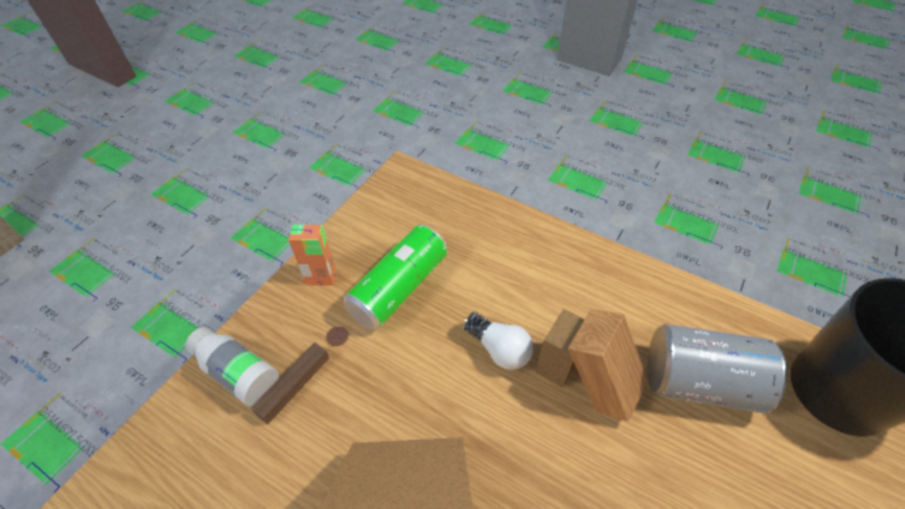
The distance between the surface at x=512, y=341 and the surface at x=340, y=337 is 7.8 inches.
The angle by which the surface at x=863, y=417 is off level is 86°.
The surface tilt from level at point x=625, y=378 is 61°.
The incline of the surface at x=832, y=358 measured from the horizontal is 86°.
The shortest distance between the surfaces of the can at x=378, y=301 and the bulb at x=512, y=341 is 3.0 inches.
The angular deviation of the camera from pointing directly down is 38°.
